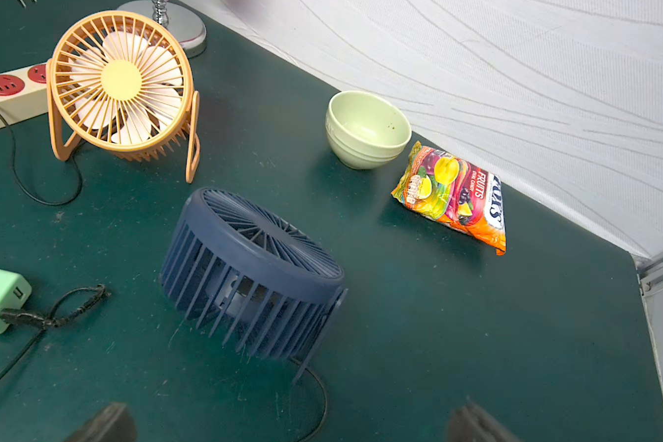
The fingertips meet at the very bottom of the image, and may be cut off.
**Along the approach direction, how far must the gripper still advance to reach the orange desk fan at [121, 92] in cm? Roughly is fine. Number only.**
31

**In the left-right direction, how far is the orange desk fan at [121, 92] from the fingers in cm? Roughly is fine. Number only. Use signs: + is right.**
-17

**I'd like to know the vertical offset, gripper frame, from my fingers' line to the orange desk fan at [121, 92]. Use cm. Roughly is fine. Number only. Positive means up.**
+6

